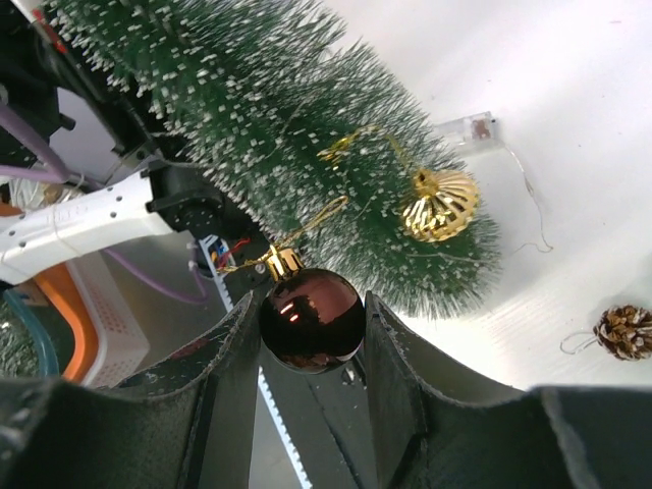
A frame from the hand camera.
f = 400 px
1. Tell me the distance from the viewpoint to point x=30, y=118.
27.5 cm
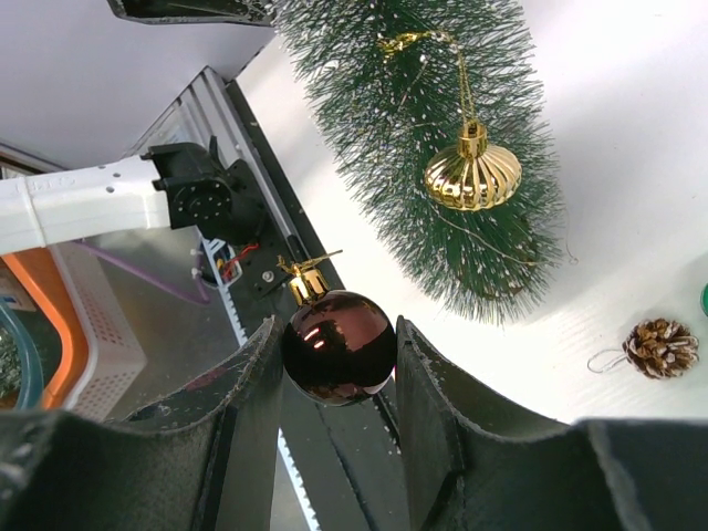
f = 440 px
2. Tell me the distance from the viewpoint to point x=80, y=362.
48.8 cm
